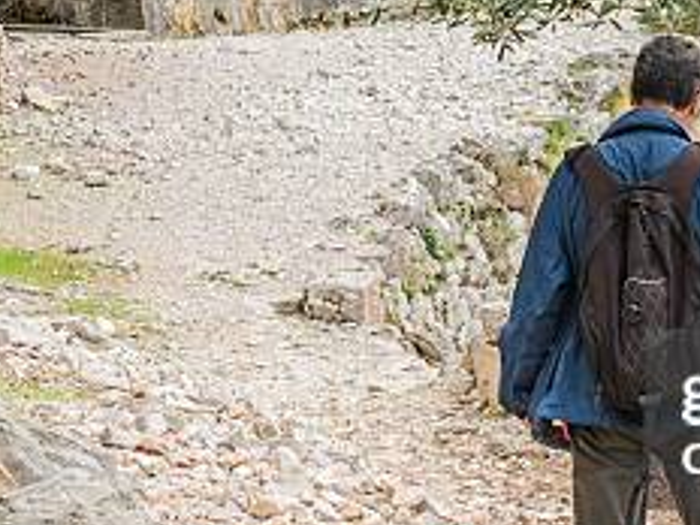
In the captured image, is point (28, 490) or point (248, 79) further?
point (248, 79)

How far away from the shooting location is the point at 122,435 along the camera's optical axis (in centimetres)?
1084

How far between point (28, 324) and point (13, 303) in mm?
722

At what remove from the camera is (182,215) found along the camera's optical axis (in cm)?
1681

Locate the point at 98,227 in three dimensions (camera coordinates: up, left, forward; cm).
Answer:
(27, 195, 1640)

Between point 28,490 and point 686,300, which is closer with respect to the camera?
point 686,300

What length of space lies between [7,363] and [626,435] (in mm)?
6678

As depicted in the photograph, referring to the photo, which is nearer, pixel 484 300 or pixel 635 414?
pixel 635 414

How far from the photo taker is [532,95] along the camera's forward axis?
1977 centimetres

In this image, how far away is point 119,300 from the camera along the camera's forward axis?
566 inches

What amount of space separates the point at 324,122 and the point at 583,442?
13.7 meters

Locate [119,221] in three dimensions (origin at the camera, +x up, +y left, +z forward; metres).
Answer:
(0.32, 1.82, 16.63)

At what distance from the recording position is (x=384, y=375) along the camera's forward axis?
1318 cm

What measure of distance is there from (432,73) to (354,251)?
5605mm

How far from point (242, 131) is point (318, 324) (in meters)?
5.44

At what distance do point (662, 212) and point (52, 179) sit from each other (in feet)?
40.7

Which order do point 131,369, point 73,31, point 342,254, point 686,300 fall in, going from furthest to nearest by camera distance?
point 73,31, point 342,254, point 131,369, point 686,300

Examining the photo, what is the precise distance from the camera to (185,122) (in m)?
19.7

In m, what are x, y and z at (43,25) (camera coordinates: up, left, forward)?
(2.78, 3.59, 24.73)

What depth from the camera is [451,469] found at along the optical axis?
11282 millimetres

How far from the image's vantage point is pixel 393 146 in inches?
733

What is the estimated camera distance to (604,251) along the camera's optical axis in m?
5.91

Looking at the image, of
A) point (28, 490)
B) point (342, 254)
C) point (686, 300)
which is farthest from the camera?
point (342, 254)
